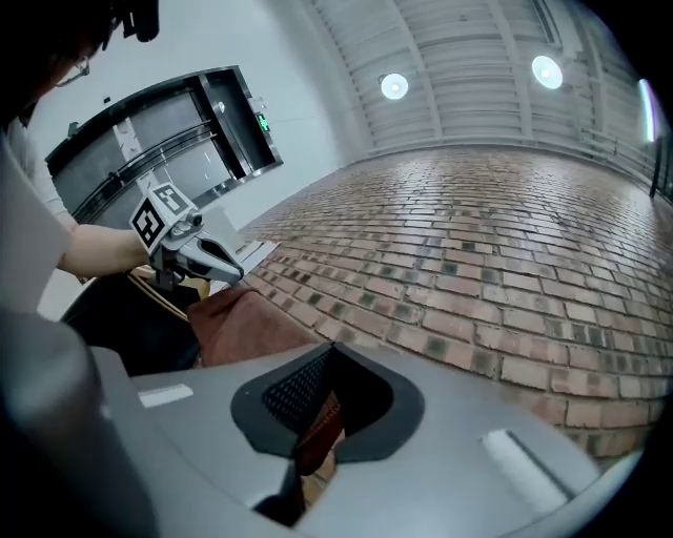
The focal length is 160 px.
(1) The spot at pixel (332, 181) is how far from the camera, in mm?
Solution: 2219 millimeters
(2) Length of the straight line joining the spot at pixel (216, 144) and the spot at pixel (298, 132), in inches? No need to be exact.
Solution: 58 inches
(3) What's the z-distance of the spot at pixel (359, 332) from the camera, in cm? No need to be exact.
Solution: 37 centimeters
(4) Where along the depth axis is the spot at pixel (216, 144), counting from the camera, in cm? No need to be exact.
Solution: 167 centimeters
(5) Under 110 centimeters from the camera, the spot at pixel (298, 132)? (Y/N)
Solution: N
